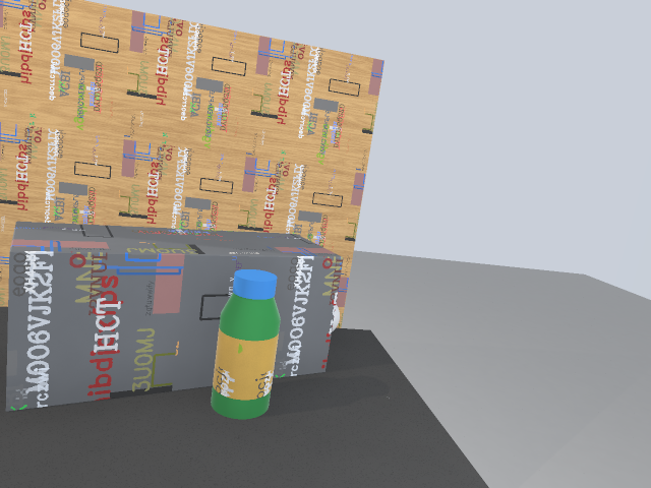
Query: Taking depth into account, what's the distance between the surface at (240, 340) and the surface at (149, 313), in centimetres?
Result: 6.9 centimeters
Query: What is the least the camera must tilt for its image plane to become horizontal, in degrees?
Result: 79 degrees
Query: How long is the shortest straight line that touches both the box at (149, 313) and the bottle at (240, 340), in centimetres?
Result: 0.7 centimeters
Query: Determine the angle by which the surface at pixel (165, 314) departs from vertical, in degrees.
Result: 0 degrees
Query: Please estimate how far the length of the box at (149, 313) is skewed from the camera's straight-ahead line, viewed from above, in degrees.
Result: 59 degrees
